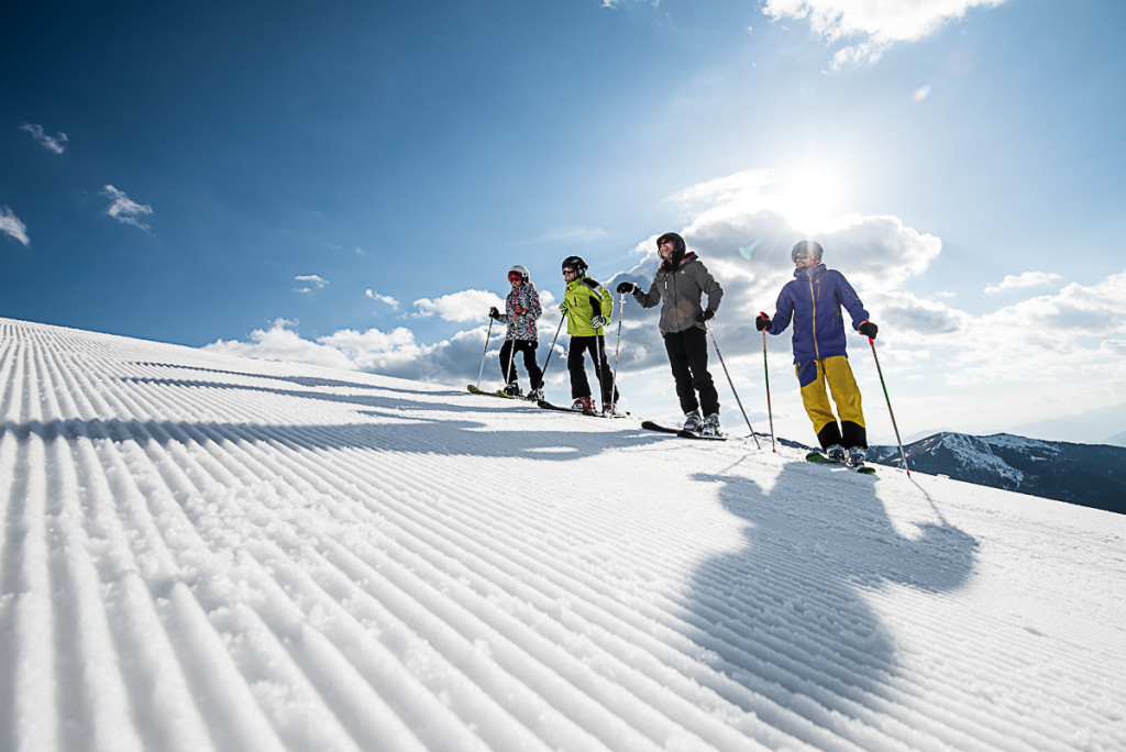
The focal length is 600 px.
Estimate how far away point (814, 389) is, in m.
4.51
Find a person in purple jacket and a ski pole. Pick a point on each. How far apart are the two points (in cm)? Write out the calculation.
Person in purple jacket: at (825, 350), depth ≈ 446.9 cm
Ski pole: at (890, 406), depth ≈ 472.3 cm
Gap in the image plane ≈ 75.4 cm
Depth gap = 472.3 - 446.9 = 25.4 cm
Straight-line distance = √(gap in the image plane² + depth gap²) = √(75.4² + 25.4²) = 79.6 cm
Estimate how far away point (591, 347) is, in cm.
634.4
